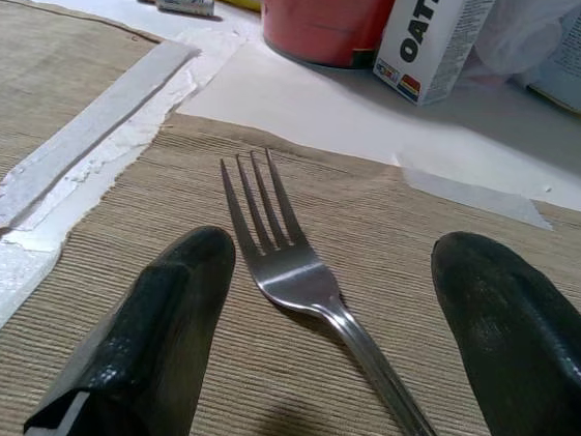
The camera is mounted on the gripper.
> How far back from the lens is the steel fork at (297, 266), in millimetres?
I'd estimate 148 millimetres.
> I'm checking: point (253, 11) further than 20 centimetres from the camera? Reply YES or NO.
YES.
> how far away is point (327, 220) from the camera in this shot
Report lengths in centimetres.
The camera is 16.9 centimetres from point (327, 220).
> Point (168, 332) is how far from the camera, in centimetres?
Its depth is about 6.5 centimetres.
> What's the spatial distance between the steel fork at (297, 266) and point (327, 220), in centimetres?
The distance is about 3.0 centimetres.
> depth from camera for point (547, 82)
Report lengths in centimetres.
Around 28.8 centimetres.
